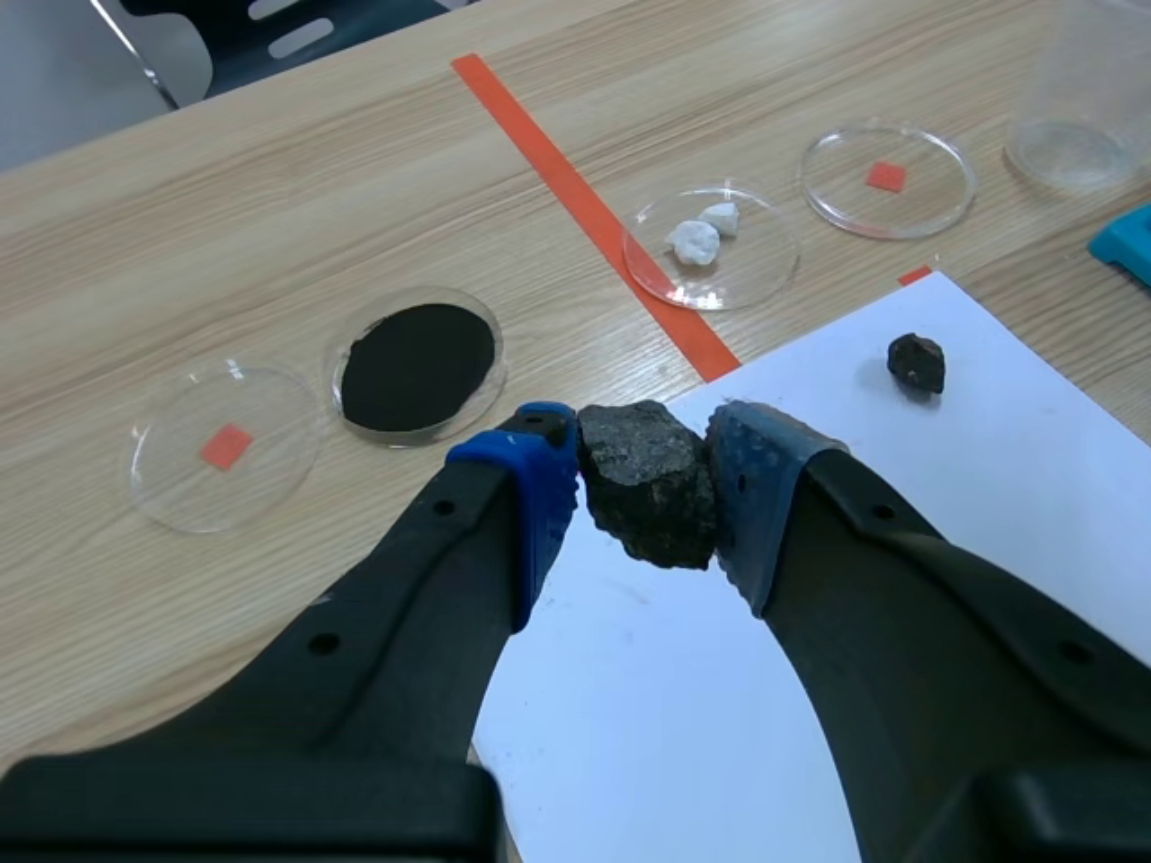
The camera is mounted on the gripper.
As for the empty dish located at <178, 482> and the rock located at <648, 486>, the farther away is the empty dish.
At full length, the rock located at <648, 486> measures close to 4 centimetres.
The distance between the lens and the paper located at <718, 703> is 26 centimetres.
